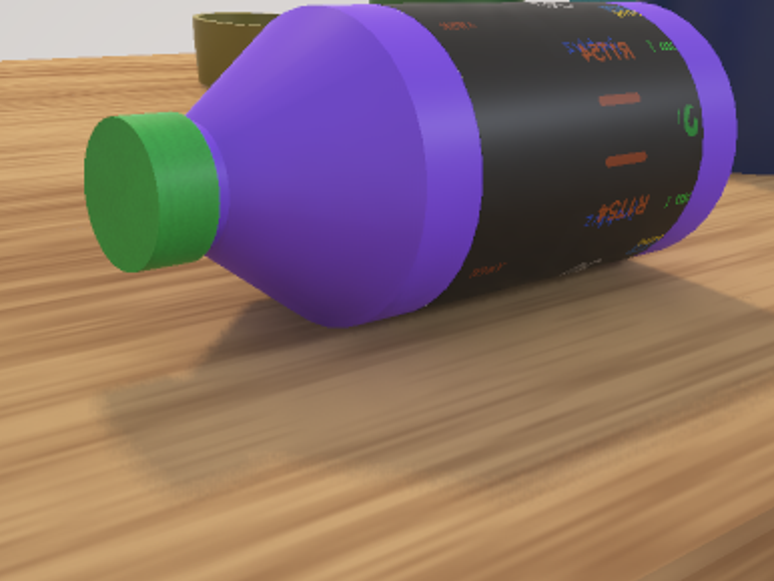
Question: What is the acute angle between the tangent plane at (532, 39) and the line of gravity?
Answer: 57 deg

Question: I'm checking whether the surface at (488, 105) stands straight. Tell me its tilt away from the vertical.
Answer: 30 deg

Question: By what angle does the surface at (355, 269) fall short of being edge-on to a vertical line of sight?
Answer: 24 deg

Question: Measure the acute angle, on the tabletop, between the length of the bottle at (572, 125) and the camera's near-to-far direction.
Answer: 47 deg

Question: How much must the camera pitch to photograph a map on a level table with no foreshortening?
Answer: 71 deg

